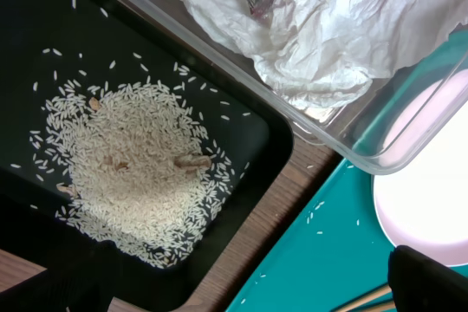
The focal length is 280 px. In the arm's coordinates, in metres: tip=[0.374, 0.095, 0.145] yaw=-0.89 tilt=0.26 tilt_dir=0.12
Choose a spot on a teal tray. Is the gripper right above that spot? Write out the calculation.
Teal tray: at (321, 269)
Spot straight below the gripper: (230, 155)
Gap right in the picture ~ 0.090 m
Gap up in the picture ~ -0.119 m
Picture right, in the arm's axes = (cos(yaw), sin(yaw)) = (cos(-0.89), sin(-0.89)) = (0.629, -0.777)
Picture up, in the arm's axes = (-sin(yaw), cos(yaw)) = (0.777, 0.629)
Move = gap right * picture right + gap up * picture up = 0.090 * (0.629, -0.777) + (-0.119) * (0.777, 0.629) = (-0.036, -0.145) m
Goal = tip + move = (0.374, 0.095) + (-0.036, -0.145) = (0.338, -0.050) m
Distance to move = sqrt((-0.036)**2 + (-0.145)**2) = 0.149 m
Lined up (within 0.02 m)? 0.149 >= 0.02, so no
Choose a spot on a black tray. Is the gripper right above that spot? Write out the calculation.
Black tray: at (24, 27)
Spot straight below the gripper: (230, 155)
Gap right in the picture ~ -0.144 m
Gap up in the picture ~ 0.097 m
Picture right, in the arm's axes = (cos(yaw), sin(yaw)) = (cos(-0.89), sin(-0.89)) = (0.629, -0.777)
Picture up, in the arm's axes = (-sin(yaw), cos(yaw)) = (0.777, 0.629)
Move = gap right * picture right + gap up * picture up = -0.144 * (0.629, -0.777) + 0.097 * (0.777, 0.629) = (-0.015, 0.173) m
Goal = tip + move = (0.374, 0.095) + (-0.015, 0.173) = (0.359, 0.268) m
Distance to move = sqrt((-0.015)**2 + 0.173**2) = 0.174 m
Lined up (within 0.02 m)? 0.174 >= 0.02, so no
